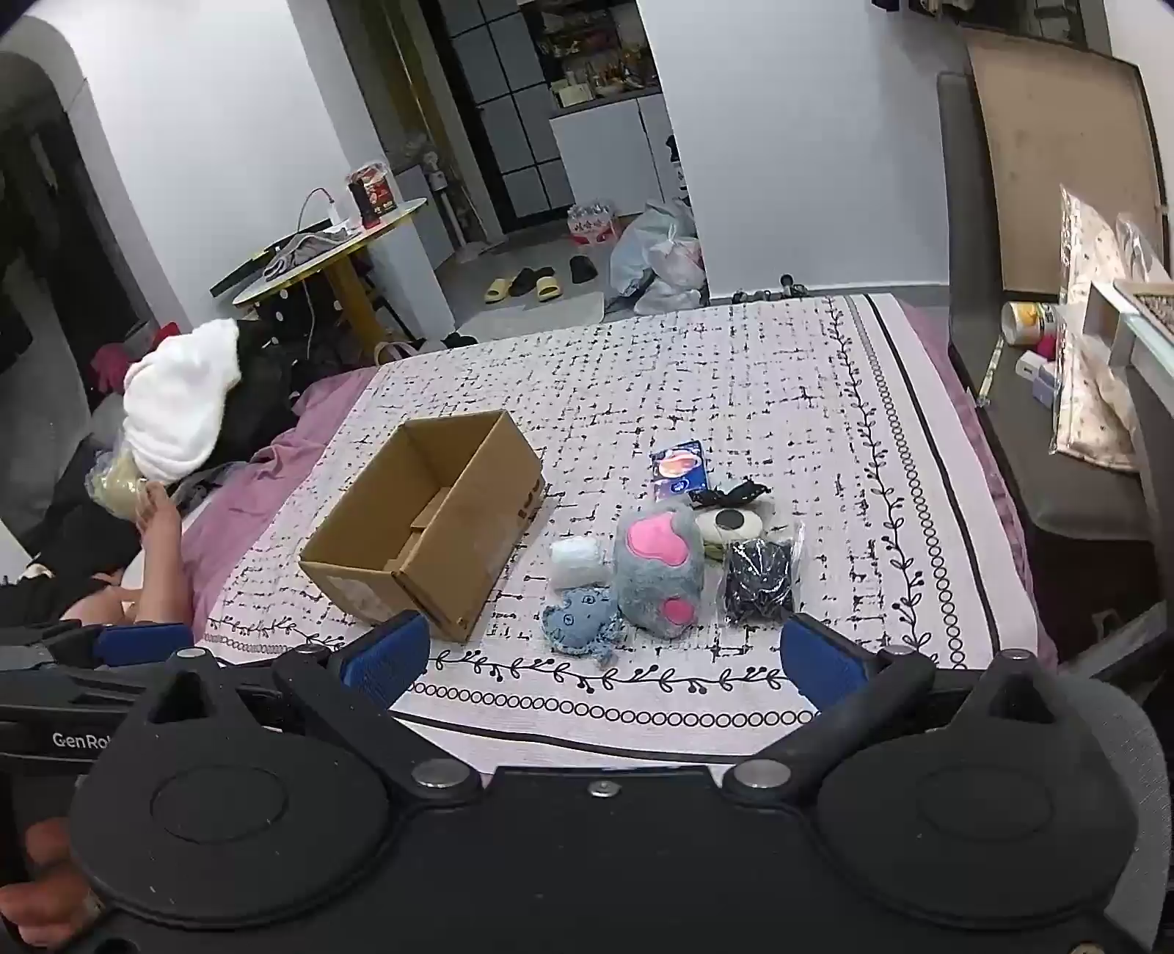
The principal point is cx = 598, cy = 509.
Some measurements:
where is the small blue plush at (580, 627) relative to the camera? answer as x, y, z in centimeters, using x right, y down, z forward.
(-1.8, 11.5, 42.5)
